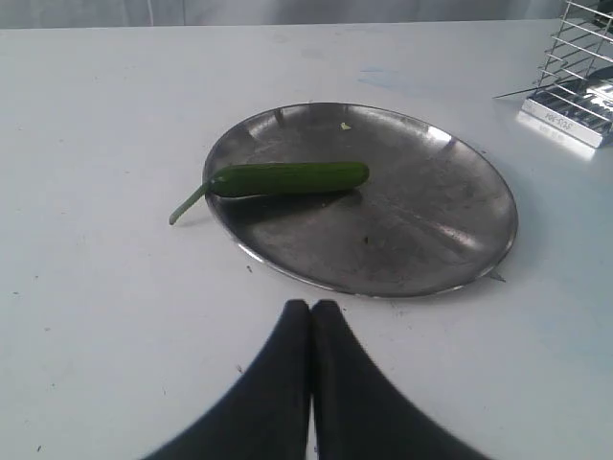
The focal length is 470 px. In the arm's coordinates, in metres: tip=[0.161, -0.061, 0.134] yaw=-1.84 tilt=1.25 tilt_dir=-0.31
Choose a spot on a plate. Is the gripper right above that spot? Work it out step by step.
Plate: at (421, 240)
Where the gripper would land: below the picture
Error right in the picture ≈ 0.100 m
Error up in the picture ≈ 0.179 m
Picture right, in the arm's axes = (cos(yaw), sin(yaw)) = (cos(-1.84), sin(-1.84)) = (-0.266, -0.964)
Picture up, in the arm's axes = (-sin(yaw), cos(yaw)) = (0.964, -0.266)
Move = error right × picture right + error up × picture up = 0.100 × (-0.266, -0.964) + 0.179 × (0.964, -0.266) = (0.146, -0.144) m
Goal = tip + move = (0.161, -0.061) + (0.146, -0.144) = (0.307, -0.205) m
Distance to move = √(0.146² + (-0.144)²) = 0.205 m
Lined up (within 0.02 m)? 0.205 ≥ 0.02, so no
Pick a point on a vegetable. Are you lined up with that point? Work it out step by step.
Vegetable: at (287, 179)
Where the gripper would land: below the picture
Error right in the picture ≈ -0.001 m
Error up in the picture ≈ 0.213 m
Picture right, in the arm's axes = (cos(yaw), sin(yaw)) = (cos(-1.84), sin(-1.84)) = (-0.266, -0.964)
Picture up, in the arm's axes = (-sin(yaw), cos(yaw)) = (0.964, -0.266)
Move = error right × picture right + error up × picture up = -0.001 × (-0.266, -0.964) + 0.213 × (0.964, -0.266) = (0.206, -0.056) m
Goal = tip + move = (0.161, -0.061) + (0.206, -0.056) = (0.367, -0.117) m
Distance to move = √(0.206² + (-0.056)²) = 0.213 m
Lined up (within 0.02 m)? 0.213 ≥ 0.02, so no
